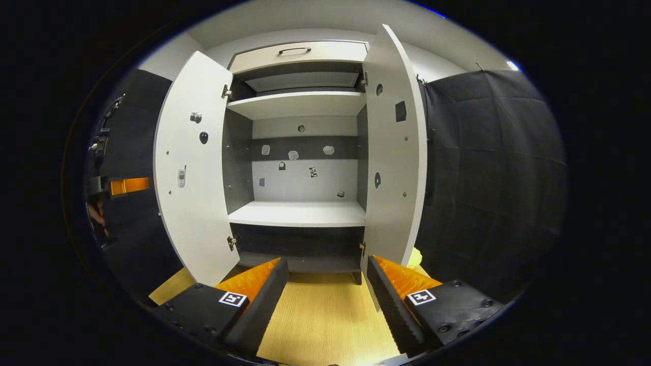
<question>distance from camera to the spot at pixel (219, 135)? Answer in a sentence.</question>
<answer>Along the camera's viewing axis, the spot at pixel (219, 135) is 0.417 meters out.</answer>
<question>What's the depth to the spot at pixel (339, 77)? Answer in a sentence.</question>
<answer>From the lens, the spot at pixel (339, 77) is about 0.534 meters away.</answer>
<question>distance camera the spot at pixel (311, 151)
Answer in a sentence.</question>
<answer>Seen from the camera, the spot at pixel (311, 151) lies at a depth of 0.705 meters.</answer>
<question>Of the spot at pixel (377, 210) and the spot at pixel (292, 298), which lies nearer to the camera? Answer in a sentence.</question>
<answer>Between the spot at pixel (377, 210) and the spot at pixel (292, 298), the one closer to the camera is the spot at pixel (377, 210).</answer>
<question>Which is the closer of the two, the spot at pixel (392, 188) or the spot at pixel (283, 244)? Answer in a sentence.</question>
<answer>The nearer to the camera, of the spot at pixel (392, 188) and the spot at pixel (283, 244), is the spot at pixel (392, 188).</answer>
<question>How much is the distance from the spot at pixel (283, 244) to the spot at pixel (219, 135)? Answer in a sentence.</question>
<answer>Measured in 3D, the distance from the spot at pixel (283, 244) to the spot at pixel (219, 135) is 0.558 meters.</answer>
